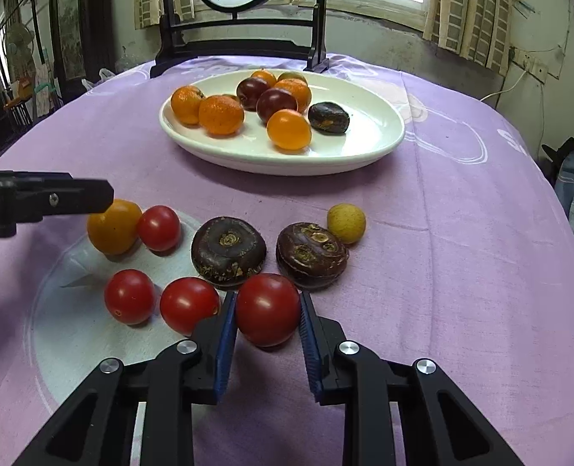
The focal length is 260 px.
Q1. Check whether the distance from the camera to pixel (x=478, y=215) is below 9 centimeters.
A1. nope

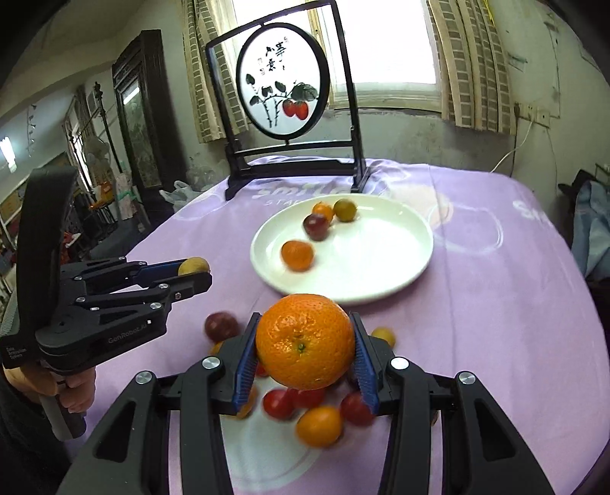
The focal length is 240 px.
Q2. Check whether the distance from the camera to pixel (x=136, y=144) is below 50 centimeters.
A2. nope

